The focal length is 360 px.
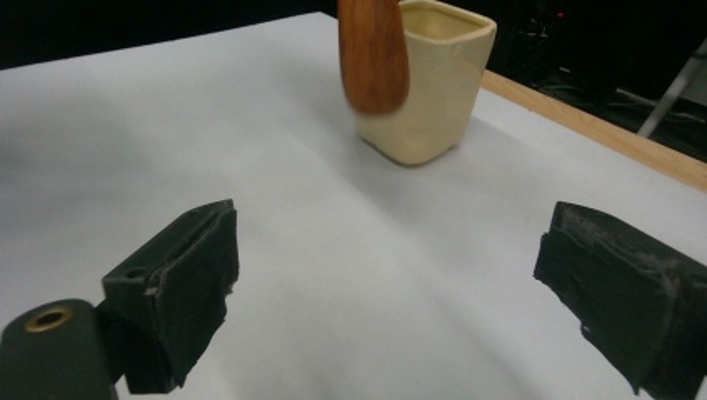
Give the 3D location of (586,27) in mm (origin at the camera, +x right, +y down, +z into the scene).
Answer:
(992, -733, 1530)

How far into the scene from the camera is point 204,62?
448mm

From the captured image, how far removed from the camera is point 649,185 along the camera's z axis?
315 mm

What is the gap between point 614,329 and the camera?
0.231 ft

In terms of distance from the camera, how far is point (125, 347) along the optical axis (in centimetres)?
6.3

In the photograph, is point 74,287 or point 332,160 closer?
point 74,287

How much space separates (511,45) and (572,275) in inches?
67.82

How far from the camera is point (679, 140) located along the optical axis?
1501 mm

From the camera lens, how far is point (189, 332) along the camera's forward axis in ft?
0.228

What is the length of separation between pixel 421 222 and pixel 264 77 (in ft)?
0.899

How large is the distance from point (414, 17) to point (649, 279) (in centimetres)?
30.0

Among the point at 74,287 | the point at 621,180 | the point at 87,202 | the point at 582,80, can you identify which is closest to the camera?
the point at 74,287

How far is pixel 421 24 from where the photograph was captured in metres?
0.315

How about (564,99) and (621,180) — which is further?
(564,99)

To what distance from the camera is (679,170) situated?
1.195 feet

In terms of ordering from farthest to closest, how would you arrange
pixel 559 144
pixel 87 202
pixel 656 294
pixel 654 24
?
pixel 654 24
pixel 559 144
pixel 87 202
pixel 656 294

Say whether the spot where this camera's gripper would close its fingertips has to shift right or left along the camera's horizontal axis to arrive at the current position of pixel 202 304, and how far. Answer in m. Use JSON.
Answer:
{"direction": "left", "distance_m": 0.040}

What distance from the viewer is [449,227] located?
26.8 cm

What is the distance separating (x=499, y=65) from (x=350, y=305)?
5.391 feet

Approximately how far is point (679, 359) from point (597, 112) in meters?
1.917

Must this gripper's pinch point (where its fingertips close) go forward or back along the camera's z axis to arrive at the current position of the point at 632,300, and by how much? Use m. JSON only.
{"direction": "back", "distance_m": 0.046}

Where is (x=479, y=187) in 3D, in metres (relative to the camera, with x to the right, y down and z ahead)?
(0.106, -0.010, 0.303)

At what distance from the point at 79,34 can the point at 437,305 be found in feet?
2.017

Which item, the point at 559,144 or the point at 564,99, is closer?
the point at 559,144

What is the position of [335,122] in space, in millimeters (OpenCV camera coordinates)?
(-17, -77, 365)

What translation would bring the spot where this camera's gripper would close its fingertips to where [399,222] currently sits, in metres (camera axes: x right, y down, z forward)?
(0.025, 0.010, 0.157)

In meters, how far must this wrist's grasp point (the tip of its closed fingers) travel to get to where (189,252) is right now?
0.059
